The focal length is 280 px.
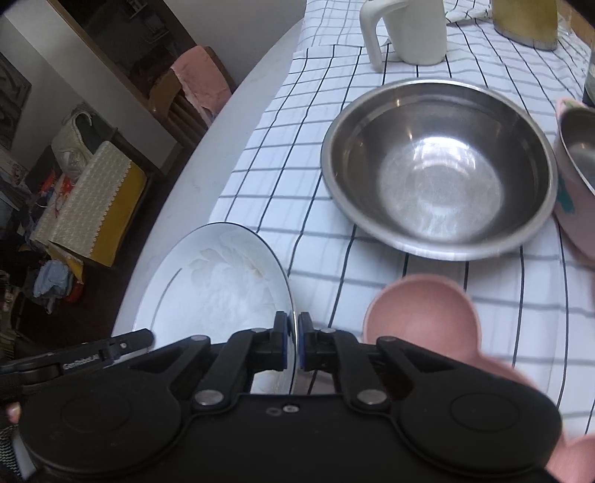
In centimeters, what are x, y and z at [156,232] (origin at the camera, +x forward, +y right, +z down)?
(35.4, -19.1, -2.8)

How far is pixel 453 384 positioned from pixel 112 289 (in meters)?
1.890

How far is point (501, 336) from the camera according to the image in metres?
0.147

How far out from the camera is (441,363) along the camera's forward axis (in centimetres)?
6.9

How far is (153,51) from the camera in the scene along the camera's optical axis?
7.661 ft

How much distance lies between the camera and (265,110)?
0.380m

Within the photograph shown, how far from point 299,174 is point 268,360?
23.3 centimetres

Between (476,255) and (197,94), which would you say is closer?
(476,255)

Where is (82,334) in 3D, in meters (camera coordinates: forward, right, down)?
(1.486, -1.494, 0.588)

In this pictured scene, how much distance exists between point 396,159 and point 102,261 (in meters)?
1.746

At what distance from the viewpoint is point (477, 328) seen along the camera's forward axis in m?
0.135

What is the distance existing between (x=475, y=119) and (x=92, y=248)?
1807 millimetres

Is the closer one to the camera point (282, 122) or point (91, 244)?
point (282, 122)

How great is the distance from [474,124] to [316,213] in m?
0.179

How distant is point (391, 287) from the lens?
16.8 centimetres

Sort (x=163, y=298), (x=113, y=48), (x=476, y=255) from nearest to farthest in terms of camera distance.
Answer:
(x=476, y=255) < (x=163, y=298) < (x=113, y=48)

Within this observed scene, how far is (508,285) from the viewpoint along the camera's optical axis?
0.159 m

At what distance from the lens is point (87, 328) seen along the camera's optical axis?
4.839 feet

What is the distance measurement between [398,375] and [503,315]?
0.484 ft

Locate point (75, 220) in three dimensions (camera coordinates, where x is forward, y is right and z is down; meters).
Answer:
(1.241, -1.265, -0.186)

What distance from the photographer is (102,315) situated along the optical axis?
1445mm

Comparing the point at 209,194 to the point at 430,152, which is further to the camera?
the point at 209,194

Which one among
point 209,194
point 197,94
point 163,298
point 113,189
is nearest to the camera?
point 163,298
